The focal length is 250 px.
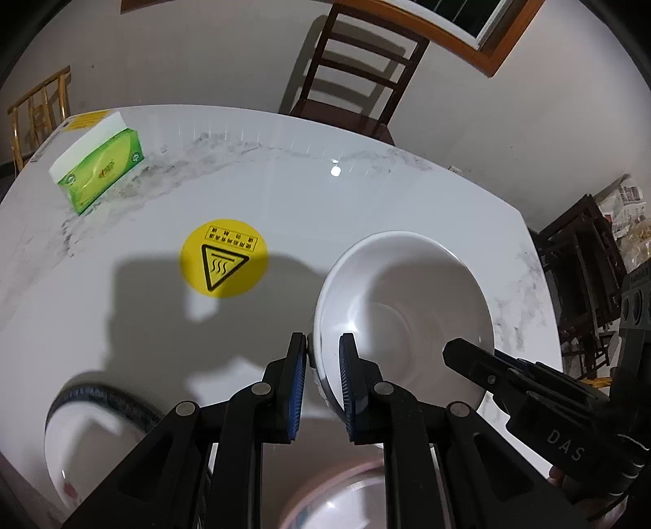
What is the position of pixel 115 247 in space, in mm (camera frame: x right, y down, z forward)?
(-246, -35, 218)

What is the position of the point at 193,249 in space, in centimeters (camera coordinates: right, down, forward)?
(-14.5, -3.0, 24.8)

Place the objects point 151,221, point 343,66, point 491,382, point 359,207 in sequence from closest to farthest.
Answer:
point 491,382 < point 151,221 < point 359,207 < point 343,66

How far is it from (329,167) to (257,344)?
0.935ft

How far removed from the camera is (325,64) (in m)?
0.617

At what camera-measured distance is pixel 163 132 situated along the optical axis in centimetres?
31.3

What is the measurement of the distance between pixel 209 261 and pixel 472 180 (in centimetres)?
146.3

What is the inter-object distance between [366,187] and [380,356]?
0.928 ft

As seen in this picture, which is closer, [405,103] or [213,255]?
[213,255]

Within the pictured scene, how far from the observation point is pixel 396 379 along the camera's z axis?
164 mm

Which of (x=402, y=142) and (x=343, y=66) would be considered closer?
(x=343, y=66)

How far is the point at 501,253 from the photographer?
41.9 centimetres

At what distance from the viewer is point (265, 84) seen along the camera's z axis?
0.756 metres

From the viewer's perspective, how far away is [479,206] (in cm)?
46.7

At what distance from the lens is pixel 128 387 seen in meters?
0.167

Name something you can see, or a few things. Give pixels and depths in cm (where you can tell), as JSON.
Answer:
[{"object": "green tissue box", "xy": [97, 167]}, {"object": "yellow hot-surface sticker", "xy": [223, 257], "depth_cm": 25.5}, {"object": "pink-rimmed bowl", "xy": [346, 500]}, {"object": "dark wooden chair", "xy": [342, 119], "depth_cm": 74.0}, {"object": "white marble table", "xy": [284, 195], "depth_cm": 31.6}, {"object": "large white bowl", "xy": [407, 310], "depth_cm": 17.0}]

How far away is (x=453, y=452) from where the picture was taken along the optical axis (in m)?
0.049

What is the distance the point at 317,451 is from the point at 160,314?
8.01 inches
